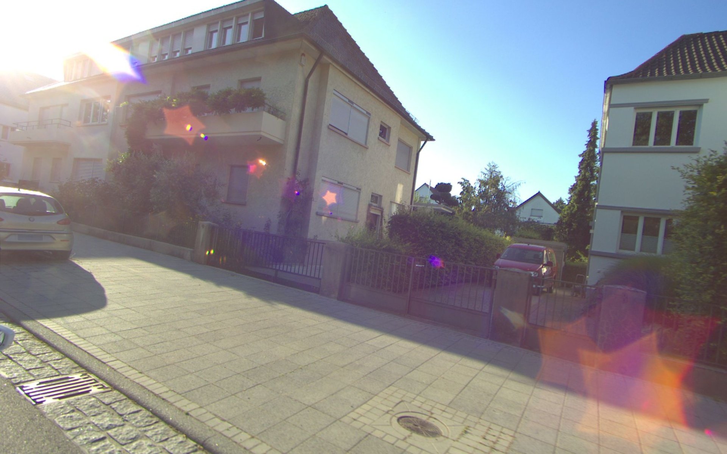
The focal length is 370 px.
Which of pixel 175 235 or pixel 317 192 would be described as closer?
pixel 175 235

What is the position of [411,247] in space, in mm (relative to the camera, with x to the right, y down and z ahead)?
(1165, 266, 9446)

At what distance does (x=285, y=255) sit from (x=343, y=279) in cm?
527

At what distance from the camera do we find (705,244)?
488 cm

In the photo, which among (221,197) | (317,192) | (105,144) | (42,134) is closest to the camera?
(221,197)

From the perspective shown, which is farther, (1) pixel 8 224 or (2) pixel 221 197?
(2) pixel 221 197

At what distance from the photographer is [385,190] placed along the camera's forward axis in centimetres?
1760

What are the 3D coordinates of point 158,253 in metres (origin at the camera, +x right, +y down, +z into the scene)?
(-6.05, 0.45, 10.92)

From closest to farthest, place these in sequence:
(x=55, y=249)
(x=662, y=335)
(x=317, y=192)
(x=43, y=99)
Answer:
(x=662, y=335) → (x=55, y=249) → (x=317, y=192) → (x=43, y=99)

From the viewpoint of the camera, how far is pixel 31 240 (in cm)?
721

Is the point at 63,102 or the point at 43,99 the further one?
the point at 43,99

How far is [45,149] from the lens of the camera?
74.4ft

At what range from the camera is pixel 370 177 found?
16395 mm

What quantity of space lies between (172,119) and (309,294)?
389 inches

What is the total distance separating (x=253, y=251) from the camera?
1133 centimetres

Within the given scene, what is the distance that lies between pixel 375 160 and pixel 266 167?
17.7 feet

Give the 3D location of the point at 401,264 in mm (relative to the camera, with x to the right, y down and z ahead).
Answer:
(884, 631, 8950)

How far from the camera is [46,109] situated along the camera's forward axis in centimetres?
2344

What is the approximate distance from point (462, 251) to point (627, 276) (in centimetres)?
560

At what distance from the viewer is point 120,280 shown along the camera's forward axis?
22.4ft

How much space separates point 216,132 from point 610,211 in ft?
43.0

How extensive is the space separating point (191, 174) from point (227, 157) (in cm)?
241

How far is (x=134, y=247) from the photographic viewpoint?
11.5 metres
